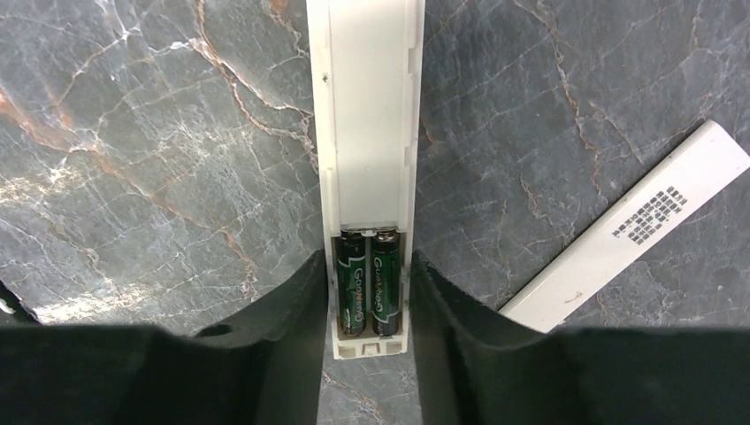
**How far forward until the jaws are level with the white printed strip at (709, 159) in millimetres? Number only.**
22

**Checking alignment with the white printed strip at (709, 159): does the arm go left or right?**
right

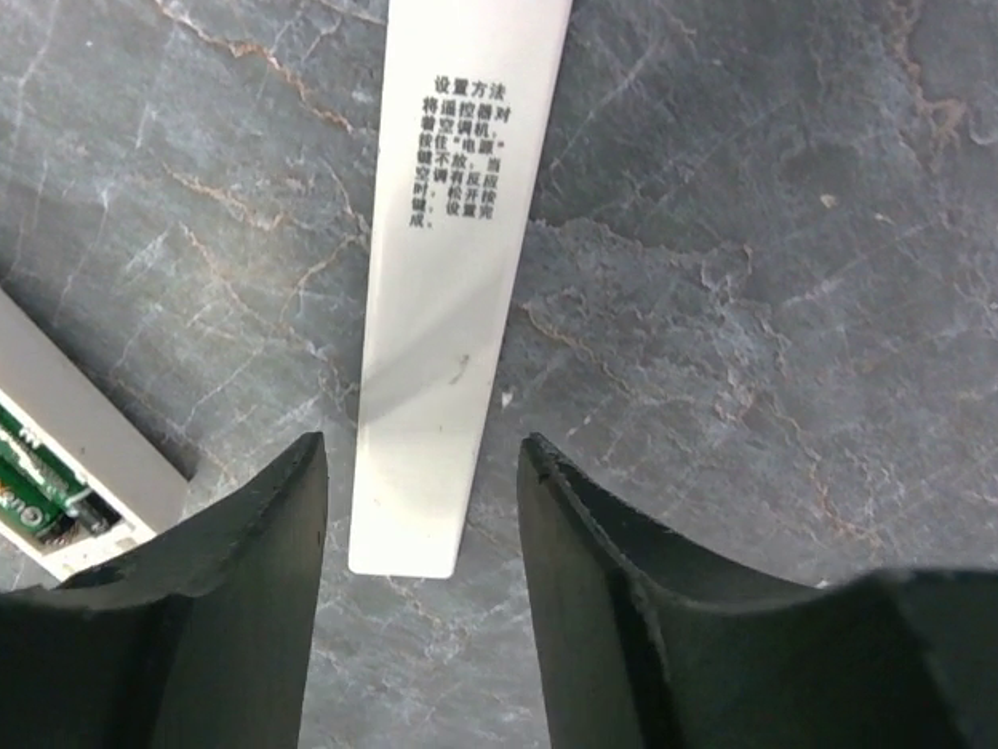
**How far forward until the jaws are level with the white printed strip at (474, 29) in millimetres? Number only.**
31

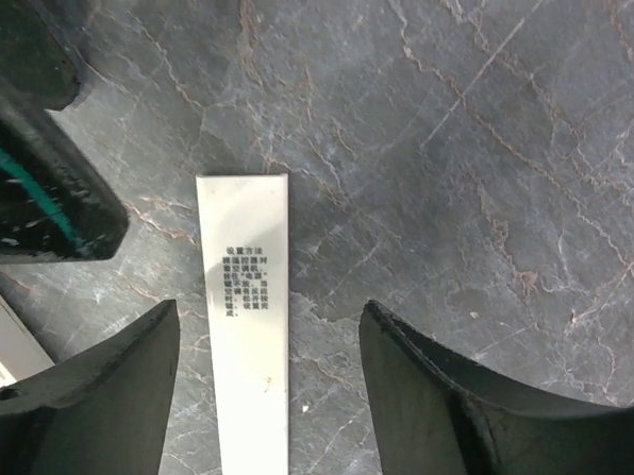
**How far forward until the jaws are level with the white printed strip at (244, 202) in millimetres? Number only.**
27

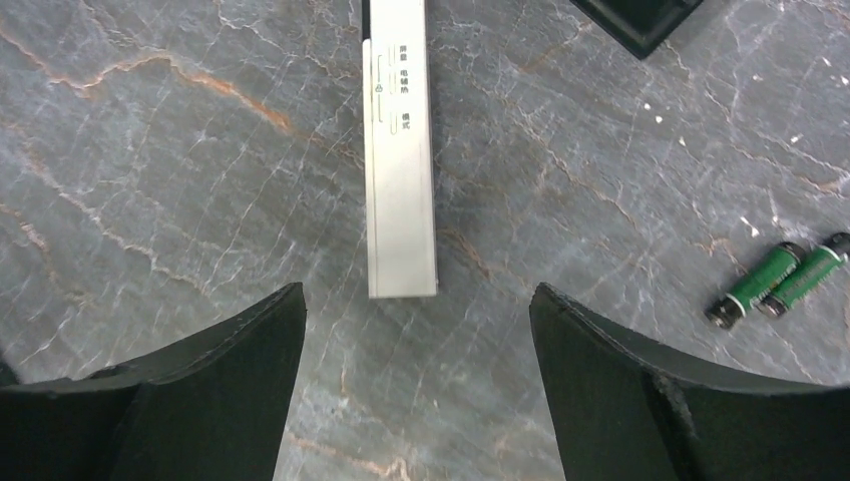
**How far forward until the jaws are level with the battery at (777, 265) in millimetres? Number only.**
17

